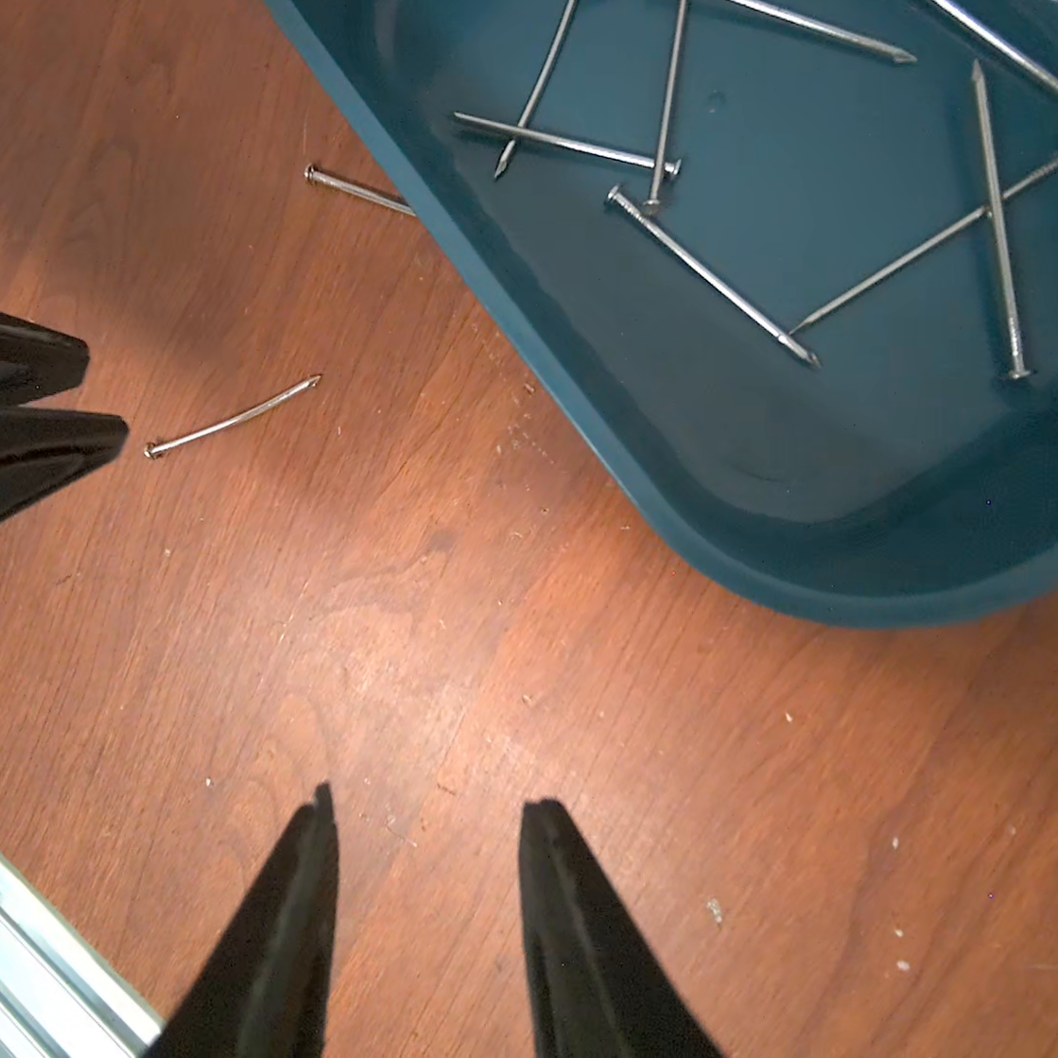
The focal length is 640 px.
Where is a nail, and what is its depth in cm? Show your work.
Pixel: (612, 197)
Edges: (610, 192), (814, 368)
Size in the image = √((814 − 610)² + (368 − 192)²) = 269 px
Physical size ≈ 7.4 cm
Depth = focal length × physical size ÷ size in the image = 640 × 7.4 ÷ 269 = 17.6 cm
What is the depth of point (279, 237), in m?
0.227
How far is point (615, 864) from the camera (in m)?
0.193
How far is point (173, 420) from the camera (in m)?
0.240
